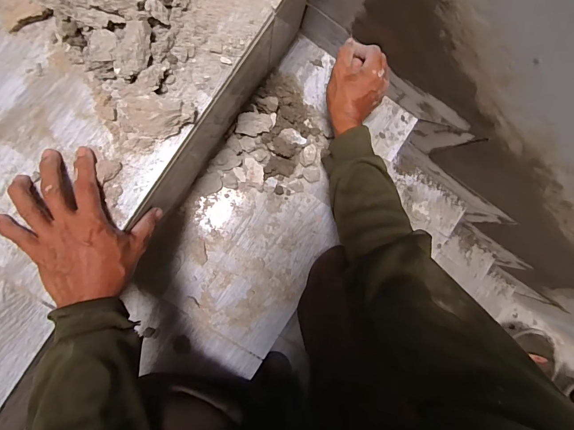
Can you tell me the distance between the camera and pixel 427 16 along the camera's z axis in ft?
1.276

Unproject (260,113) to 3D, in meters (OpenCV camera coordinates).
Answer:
(-0.042, -0.164, 0.549)

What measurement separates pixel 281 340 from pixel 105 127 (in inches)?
22.96

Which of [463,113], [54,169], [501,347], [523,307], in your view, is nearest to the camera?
[501,347]

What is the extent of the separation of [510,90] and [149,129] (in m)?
0.426

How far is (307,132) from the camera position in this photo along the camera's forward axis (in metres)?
0.566

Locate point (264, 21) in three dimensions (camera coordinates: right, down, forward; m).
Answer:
(-0.025, -0.218, 0.384)

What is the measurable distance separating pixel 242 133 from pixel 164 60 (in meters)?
0.191

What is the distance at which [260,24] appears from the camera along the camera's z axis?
0.382 m

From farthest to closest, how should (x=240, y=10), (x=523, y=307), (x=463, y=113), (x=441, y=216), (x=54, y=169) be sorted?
(x=523, y=307) > (x=441, y=216) > (x=463, y=113) > (x=240, y=10) > (x=54, y=169)

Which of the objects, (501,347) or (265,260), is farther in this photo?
(265,260)

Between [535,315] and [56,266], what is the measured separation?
172.0cm

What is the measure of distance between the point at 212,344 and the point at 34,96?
0.419 m

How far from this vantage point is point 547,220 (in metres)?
0.693

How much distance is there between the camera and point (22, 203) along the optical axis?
1.096 ft

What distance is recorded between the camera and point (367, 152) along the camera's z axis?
0.465 m

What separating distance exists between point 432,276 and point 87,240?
34.5 cm

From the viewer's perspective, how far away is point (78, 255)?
33.4cm

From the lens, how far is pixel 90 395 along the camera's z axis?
292mm

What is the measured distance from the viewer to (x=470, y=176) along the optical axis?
68.4cm

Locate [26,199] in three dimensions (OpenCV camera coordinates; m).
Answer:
(-0.256, -0.016, 0.335)

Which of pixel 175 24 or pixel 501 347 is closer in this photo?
pixel 501 347

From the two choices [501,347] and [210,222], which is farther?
[210,222]
